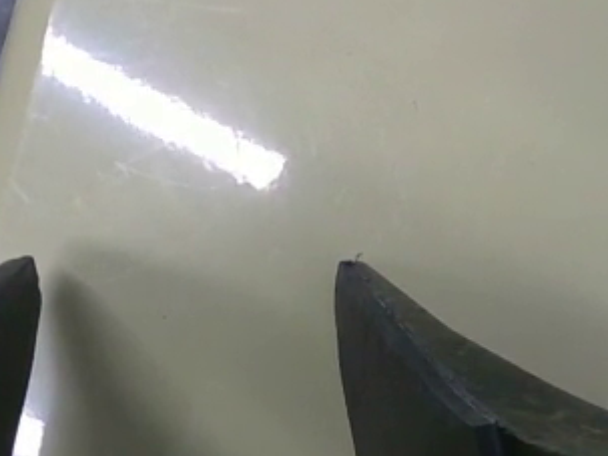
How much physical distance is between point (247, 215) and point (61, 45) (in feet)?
0.174

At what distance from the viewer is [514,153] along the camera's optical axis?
156mm

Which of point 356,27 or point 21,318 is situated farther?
point 356,27

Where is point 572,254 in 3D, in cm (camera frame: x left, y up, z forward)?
(-5.0, -0.5, 15.5)

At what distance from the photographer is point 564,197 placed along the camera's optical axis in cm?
15.5

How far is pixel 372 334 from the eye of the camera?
0.386ft

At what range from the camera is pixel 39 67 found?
0.520 ft

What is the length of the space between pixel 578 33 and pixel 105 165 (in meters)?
0.096

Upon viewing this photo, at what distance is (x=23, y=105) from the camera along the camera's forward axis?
0.520 feet

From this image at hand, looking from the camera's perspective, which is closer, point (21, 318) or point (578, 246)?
point (21, 318)

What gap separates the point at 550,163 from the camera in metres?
0.156

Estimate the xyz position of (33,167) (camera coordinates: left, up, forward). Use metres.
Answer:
(0.056, 0.012, 0.158)

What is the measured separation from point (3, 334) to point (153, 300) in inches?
1.51

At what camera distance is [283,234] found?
0.156m

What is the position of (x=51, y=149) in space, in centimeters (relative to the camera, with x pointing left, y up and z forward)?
(5.2, 1.6, 15.8)

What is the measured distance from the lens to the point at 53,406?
15.5cm

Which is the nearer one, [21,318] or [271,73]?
[21,318]

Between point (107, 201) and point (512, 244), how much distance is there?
0.260 ft

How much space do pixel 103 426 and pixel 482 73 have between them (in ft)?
0.332

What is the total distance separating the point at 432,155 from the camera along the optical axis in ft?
0.512

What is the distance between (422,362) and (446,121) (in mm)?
71
